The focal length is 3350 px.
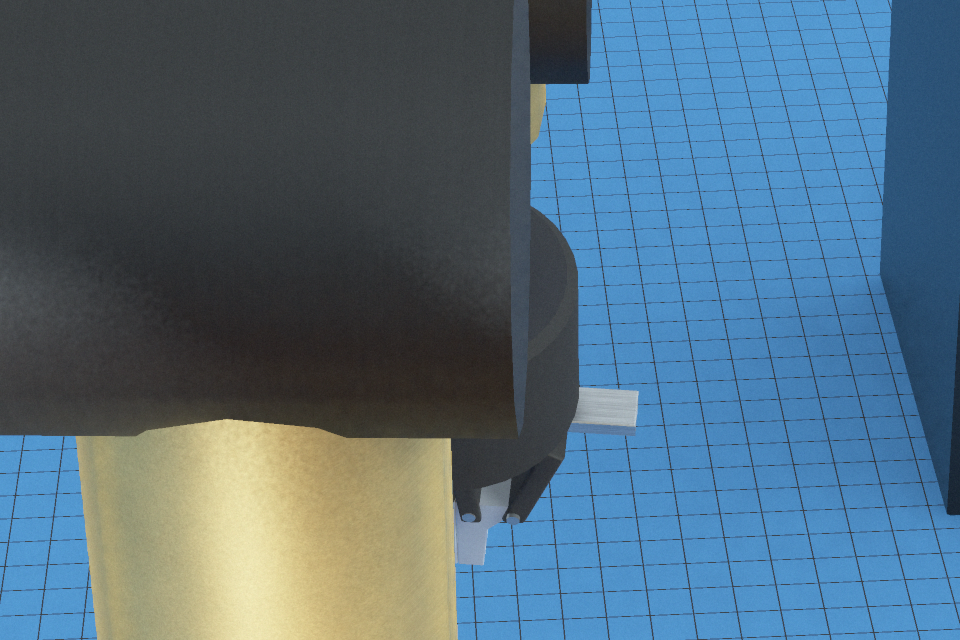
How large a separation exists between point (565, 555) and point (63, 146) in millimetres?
2147

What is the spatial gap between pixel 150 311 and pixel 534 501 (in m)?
0.611

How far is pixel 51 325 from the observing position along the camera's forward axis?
1.708ft

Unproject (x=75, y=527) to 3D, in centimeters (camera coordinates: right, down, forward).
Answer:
(-32.6, 16.7, 269.6)

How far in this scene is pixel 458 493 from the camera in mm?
1121

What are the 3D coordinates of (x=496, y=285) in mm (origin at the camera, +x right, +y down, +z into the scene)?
(3, -5, 514)

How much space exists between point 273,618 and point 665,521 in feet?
6.998

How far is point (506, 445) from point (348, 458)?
51.0cm

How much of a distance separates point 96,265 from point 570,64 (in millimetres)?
419

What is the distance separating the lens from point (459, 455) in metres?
1.056

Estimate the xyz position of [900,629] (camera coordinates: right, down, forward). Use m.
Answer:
(0.321, 0.236, 2.552)

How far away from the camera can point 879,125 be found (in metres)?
3.260

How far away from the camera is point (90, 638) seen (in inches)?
101.03

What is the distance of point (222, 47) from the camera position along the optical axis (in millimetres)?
517

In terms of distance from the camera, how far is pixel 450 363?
1.715ft

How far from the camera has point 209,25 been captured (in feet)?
1.705

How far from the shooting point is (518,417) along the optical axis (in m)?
0.545
